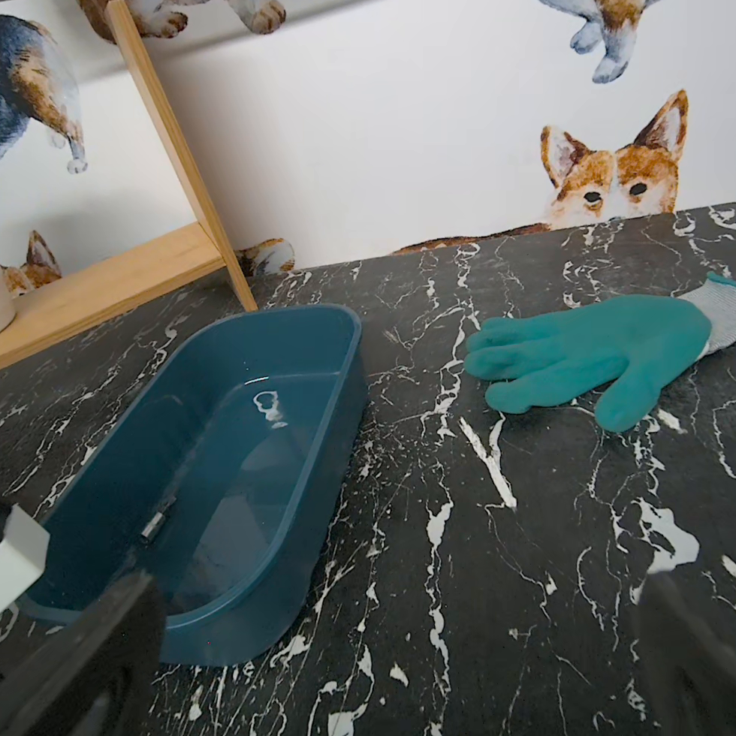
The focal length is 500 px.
If you ran np.flipud on the photo, which side would the glove appear on, right or left? right
Which side edge, right or left, would the glove leave the frame through if it took the shortest horizontal path out? right
